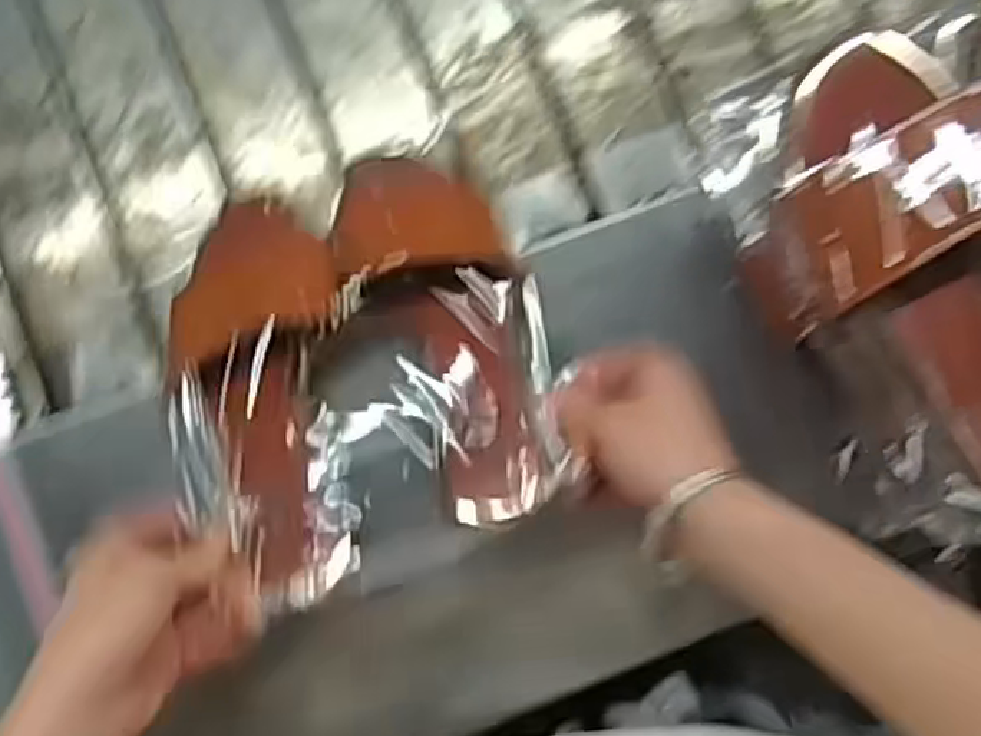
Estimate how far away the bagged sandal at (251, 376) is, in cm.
52.4
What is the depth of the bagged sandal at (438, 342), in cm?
53.3
